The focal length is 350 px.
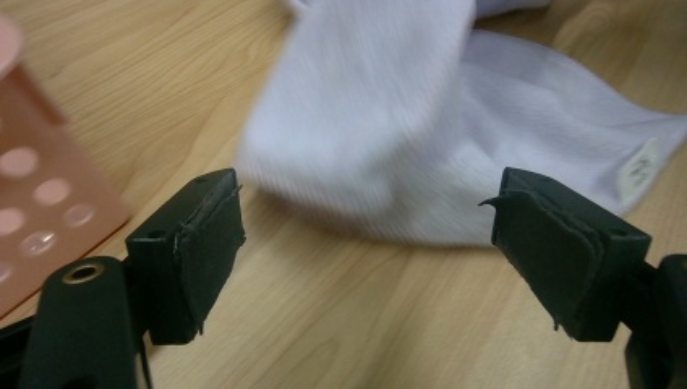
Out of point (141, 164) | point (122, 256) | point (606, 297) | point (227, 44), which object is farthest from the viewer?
point (227, 44)

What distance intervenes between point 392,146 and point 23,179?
12.1cm

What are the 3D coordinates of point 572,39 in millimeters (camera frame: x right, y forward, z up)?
(159, 240, 106)

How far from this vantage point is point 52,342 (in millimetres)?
51

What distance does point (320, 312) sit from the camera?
13.1 cm

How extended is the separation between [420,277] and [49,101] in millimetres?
136

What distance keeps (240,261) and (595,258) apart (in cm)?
11.9

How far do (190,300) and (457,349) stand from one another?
98mm

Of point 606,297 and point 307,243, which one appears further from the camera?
point 307,243

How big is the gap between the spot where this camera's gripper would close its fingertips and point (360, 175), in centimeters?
2.8

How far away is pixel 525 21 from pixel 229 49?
0.210 meters

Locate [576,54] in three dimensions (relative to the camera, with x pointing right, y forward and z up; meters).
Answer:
(0.155, 0.229, 0.092)

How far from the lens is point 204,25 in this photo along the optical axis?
0.243m

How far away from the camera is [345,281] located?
0.454ft

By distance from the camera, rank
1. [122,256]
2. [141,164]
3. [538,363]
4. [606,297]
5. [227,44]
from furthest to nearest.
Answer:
[227,44], [141,164], [122,256], [538,363], [606,297]

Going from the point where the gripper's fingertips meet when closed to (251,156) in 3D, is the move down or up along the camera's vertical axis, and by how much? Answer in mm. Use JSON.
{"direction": "up", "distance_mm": 22}

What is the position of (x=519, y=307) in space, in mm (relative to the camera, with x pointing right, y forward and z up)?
(68, 133, -43)

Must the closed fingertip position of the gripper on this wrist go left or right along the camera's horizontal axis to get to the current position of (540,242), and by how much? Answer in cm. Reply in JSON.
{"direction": "right", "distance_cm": 3.4}

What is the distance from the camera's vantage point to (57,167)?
0.373ft

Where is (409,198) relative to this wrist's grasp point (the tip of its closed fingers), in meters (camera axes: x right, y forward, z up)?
(0.017, 0.033, 0.005)

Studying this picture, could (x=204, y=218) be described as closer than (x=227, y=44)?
Yes

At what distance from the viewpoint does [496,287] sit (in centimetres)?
13.8

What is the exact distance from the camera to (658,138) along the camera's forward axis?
0.178 m

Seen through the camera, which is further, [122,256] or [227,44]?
[227,44]

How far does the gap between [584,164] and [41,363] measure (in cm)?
20.7

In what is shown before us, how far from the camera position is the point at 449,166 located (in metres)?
0.148

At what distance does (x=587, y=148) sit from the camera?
0.579 ft
